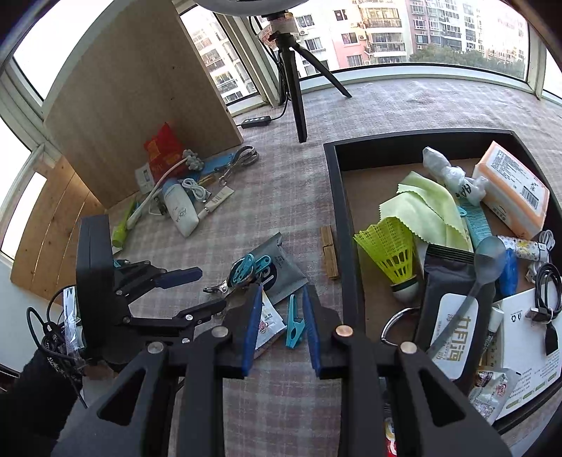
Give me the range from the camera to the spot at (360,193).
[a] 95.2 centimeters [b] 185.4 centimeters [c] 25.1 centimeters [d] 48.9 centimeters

[c]

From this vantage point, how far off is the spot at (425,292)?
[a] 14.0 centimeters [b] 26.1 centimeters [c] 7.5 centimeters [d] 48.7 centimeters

[a]

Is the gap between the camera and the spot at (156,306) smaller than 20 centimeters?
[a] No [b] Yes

[a]

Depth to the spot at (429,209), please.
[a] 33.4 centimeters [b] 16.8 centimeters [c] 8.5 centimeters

[b]

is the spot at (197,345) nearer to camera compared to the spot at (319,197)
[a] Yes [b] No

[a]

